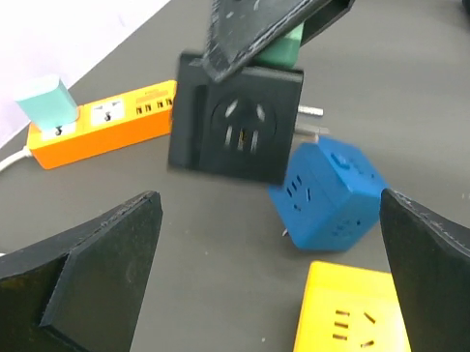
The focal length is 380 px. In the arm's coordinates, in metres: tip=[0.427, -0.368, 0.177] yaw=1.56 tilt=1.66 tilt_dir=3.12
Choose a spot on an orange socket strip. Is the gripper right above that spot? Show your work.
Orange socket strip: pixel (127, 119)
Where the gripper would land: (298, 336)
Gap right in the picture ~ -0.158 m
Gap up in the picture ~ 0.196 m
Picture right, in the arm's axes = (cos(yaw), sin(yaw)) = (cos(1.56), sin(1.56)) = (0.011, 1.000)
Picture up, in the arm's axes = (-sin(yaw), cos(yaw)) = (-1.000, 0.011)
Move = gap right * picture right + gap up * picture up = -0.158 * (0.011, 1.000) + 0.196 * (-1.000, 0.011) = (-0.198, -0.156) m
Goal = tip + move = (0.427, -0.368) + (-0.198, -0.156) = (0.229, -0.524) m
Distance to move = sqrt((-0.198)**2 + (-0.156)**2) = 0.252 m
Lined up (within 0.02 m)? 0.252 >= 0.02, so no
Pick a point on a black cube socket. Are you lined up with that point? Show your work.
Black cube socket: pixel (234, 124)
Where the gripper would land: (298, 336)
Gap right in the picture ~ -0.015 m
Gap up in the picture ~ 0.043 m
Picture right, in the arm's axes = (cos(yaw), sin(yaw)) = (cos(1.56), sin(1.56)) = (0.011, 1.000)
Picture up, in the arm's axes = (-sin(yaw), cos(yaw)) = (-1.000, 0.011)
Move = gap right * picture right + gap up * picture up = -0.015 * (0.011, 1.000) + 0.043 * (-1.000, 0.011) = (-0.043, -0.015) m
Goal = tip + move = (0.427, -0.368) + (-0.043, -0.015) = (0.384, -0.383) m
Distance to move = sqrt((-0.043)**2 + (-0.015)**2) = 0.046 m
Lined up (within 0.02 m)? 0.046 >= 0.02, so no
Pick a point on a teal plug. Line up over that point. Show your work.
Teal plug: pixel (43, 98)
Where the gripper would land: (298, 336)
Gap right in the picture ~ -0.227 m
Gap up in the picture ~ 0.195 m
Picture right, in the arm's axes = (cos(yaw), sin(yaw)) = (cos(1.56), sin(1.56)) = (0.011, 1.000)
Picture up, in the arm's axes = (-sin(yaw), cos(yaw)) = (-1.000, 0.011)
Move = gap right * picture right + gap up * picture up = -0.227 * (0.011, 1.000) + 0.195 * (-1.000, 0.011) = (-0.197, -0.225) m
Goal = tip + move = (0.427, -0.368) + (-0.197, -0.225) = (0.230, -0.593) m
Distance to move = sqrt((-0.197)**2 + (-0.225)**2) = 0.299 m
Lined up before moving (within 0.02 m)? 0.299 >= 0.02, so no
